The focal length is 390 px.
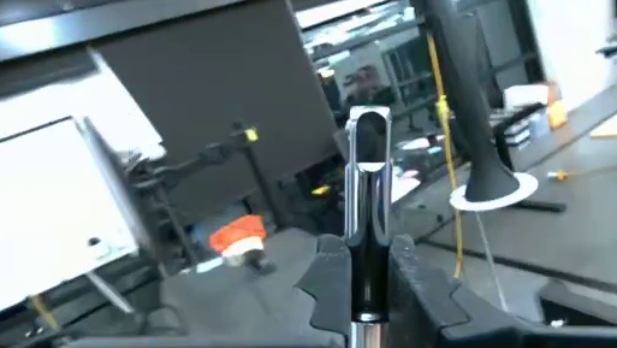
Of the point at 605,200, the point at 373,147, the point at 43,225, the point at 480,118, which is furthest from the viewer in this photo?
the point at 605,200

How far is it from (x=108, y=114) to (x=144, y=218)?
233.7 cm

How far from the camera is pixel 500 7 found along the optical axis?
5.257 metres

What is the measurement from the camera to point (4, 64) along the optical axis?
260.5 centimetres

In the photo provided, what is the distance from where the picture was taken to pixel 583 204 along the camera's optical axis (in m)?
2.715

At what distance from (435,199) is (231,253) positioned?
3.052 meters

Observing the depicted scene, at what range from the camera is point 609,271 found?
6.451ft

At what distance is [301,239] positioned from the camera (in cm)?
114.0

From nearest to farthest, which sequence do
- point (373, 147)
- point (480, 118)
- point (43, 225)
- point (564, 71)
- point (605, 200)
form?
point (373, 147) < point (480, 118) < point (43, 225) < point (605, 200) < point (564, 71)

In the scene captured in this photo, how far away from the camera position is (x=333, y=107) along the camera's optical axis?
11.831 feet

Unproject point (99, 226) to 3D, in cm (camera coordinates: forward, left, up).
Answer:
(231.4, 121.7, -31.1)

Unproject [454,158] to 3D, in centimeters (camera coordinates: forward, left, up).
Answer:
(226.0, -86.1, 9.1)

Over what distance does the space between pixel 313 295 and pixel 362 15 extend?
399.1 centimetres

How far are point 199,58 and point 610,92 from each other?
5226 mm

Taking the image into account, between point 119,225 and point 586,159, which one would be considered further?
point 586,159

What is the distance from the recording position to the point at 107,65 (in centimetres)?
284.5

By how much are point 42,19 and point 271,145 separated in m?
1.773

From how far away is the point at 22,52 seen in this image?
8.643 feet

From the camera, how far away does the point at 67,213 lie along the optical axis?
226.5 centimetres

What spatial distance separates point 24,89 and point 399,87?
303.3 centimetres

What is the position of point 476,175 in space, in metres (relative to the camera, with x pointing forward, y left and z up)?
(1.812, -0.803, -0.006)

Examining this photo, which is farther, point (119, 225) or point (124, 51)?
point (124, 51)

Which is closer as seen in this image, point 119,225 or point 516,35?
point 119,225
